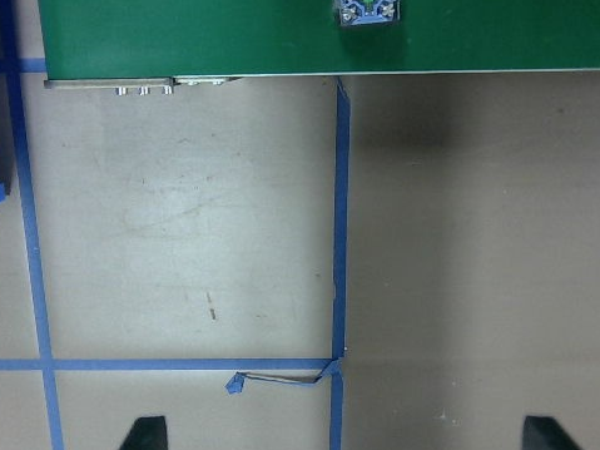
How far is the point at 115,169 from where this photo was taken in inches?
17.29

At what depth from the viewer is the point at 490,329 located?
474 mm

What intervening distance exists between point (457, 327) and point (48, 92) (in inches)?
14.32

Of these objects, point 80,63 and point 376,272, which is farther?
point 376,272

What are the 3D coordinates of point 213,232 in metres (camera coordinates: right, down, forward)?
(-0.067, 0.006, 0.453)

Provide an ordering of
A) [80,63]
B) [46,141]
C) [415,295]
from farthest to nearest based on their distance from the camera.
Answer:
1. [415,295]
2. [46,141]
3. [80,63]

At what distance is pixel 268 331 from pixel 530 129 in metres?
0.256

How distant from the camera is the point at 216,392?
1.605 feet

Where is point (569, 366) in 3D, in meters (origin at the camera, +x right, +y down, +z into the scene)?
(0.224, 0.118, 0.483)

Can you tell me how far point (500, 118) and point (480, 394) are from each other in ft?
0.753

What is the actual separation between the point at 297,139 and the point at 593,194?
0.758 ft

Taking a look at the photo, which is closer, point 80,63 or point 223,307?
point 80,63

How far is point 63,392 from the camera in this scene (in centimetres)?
48.9

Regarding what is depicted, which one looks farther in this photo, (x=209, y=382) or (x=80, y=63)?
(x=209, y=382)

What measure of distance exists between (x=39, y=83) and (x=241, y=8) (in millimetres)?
177

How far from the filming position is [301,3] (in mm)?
339

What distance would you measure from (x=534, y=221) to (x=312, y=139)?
0.603 feet

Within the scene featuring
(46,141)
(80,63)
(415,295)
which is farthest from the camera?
(415,295)

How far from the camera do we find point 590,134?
0.432 meters

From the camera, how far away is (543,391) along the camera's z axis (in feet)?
1.604

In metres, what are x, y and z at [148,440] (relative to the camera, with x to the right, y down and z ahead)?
(-0.034, 0.048, 0.131)

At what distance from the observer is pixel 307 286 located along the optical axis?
464 millimetres

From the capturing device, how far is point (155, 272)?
0.461 metres
